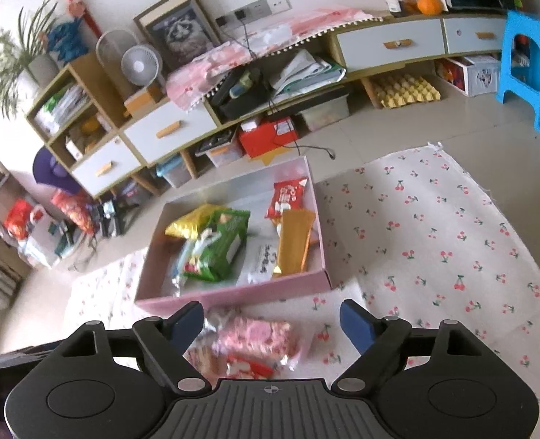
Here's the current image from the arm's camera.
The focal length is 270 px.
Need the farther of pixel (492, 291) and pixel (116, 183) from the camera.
pixel (116, 183)
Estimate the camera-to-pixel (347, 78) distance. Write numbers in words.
ninety centimetres
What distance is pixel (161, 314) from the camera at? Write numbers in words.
thirty-three centimetres
